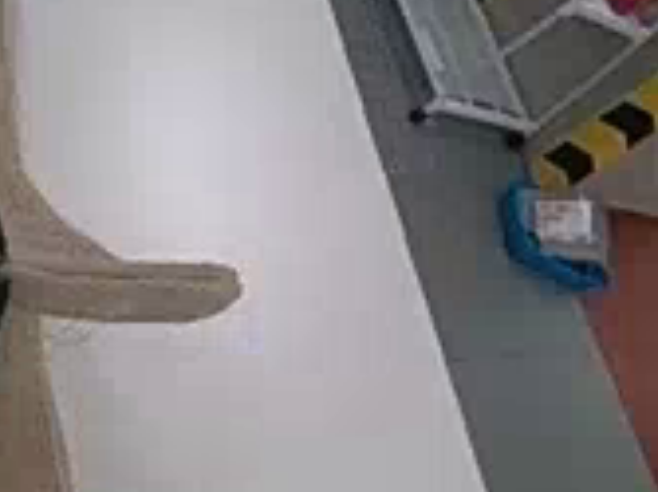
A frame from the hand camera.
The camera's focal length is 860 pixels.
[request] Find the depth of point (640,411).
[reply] 2.20 metres
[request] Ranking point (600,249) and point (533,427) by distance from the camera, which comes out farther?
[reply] point (600,249)
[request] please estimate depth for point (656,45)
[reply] 2.17 metres
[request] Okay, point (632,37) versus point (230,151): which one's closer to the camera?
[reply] point (230,151)
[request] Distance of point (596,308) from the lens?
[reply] 2.33 metres
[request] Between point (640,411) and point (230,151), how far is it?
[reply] 1.97 metres
